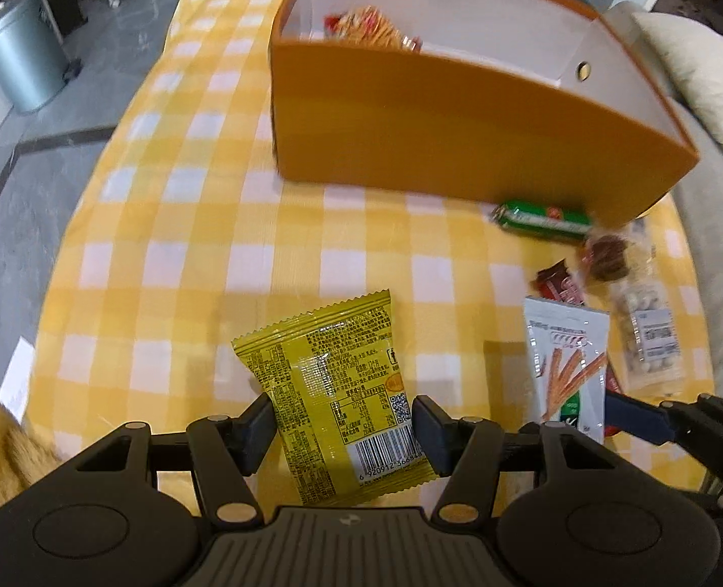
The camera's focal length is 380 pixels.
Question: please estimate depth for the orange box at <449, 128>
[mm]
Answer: That's 198 millimetres.

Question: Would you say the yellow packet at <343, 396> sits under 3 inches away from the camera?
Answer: no

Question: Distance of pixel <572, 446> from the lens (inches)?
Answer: The depth is 3 inches.

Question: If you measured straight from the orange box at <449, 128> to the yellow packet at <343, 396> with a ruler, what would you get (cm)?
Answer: My estimate is 16 centimetres.

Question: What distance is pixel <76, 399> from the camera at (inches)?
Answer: It's roughly 7 inches from the lens.

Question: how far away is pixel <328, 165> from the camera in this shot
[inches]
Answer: Maybe 9 inches.

